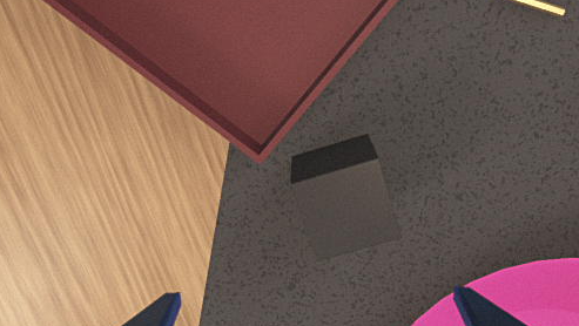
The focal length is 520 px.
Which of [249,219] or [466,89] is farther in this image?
[249,219]

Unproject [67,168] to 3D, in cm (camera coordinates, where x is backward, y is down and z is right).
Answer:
(-27.5, 0.3, -11.5)

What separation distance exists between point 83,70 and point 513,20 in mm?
209

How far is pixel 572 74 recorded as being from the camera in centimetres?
25.3

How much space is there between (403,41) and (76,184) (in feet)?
0.598

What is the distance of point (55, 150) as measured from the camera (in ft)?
0.891

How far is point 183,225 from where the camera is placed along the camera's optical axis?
11.17 inches

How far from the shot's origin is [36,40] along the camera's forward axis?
0.254 m

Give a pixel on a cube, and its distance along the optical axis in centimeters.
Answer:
(343,197), 23.3 centimeters

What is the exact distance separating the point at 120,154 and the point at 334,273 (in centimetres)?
13.1

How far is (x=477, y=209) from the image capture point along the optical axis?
27.7 cm

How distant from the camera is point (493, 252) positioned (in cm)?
28.5

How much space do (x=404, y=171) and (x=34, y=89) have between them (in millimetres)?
191

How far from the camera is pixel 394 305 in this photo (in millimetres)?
297

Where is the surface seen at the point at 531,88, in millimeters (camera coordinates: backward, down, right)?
(-256, -37, 119)

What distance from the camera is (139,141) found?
0.883 feet
